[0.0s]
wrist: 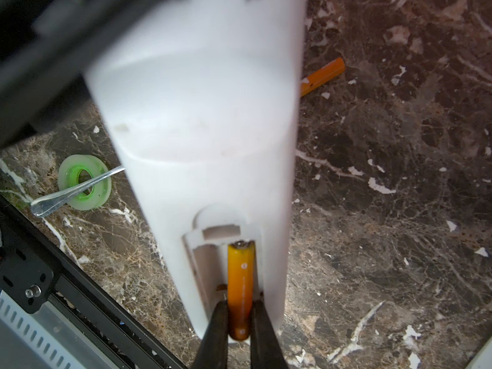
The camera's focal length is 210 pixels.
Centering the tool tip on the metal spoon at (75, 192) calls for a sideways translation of 152 millimetres to the left.
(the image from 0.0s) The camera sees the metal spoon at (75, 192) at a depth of 201 millimetres.
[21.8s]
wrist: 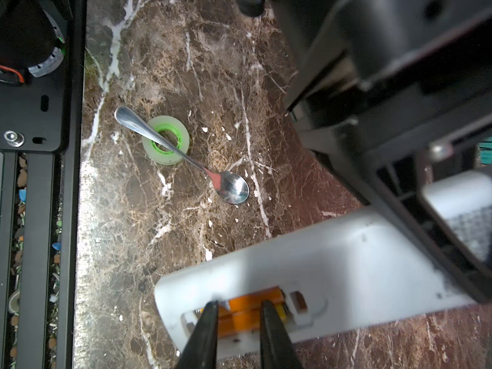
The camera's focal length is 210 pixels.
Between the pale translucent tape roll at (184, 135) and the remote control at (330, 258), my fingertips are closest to the remote control.
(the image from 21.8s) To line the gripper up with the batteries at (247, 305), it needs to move 6 millimetres to the right.
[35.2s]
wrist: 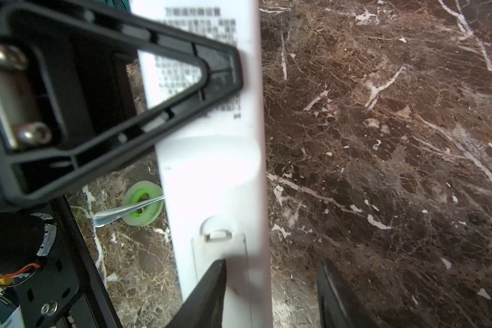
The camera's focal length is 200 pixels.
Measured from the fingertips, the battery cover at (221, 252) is 23 millimetres away.
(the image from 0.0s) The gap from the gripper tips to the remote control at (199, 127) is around 79 millimetres.
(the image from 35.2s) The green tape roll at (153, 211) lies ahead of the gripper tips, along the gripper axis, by 129 millimetres.
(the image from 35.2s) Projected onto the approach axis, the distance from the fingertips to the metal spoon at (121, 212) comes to 124 millimetres.
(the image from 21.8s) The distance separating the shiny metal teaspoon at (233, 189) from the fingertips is 160 millimetres.
